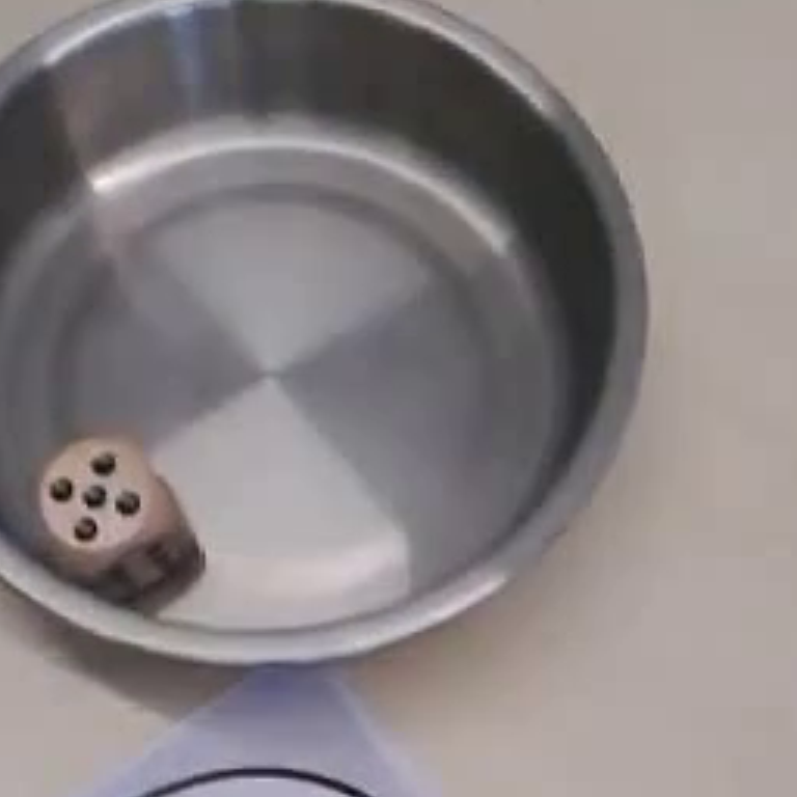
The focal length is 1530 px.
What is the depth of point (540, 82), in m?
0.373
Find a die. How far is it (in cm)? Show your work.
Location: (116, 530)
Edge pixels: (52, 553), (172, 493)
Span in pixels = sqrt((172 - 52)^2 + (553 - 493)^2) = 134 px
Real span ≈ 3.1 cm
Distance = focal length * real span / span in pixels = 1530 * 3.1 / 134 = 35.4 cm
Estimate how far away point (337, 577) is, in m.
0.375
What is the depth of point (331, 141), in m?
0.414
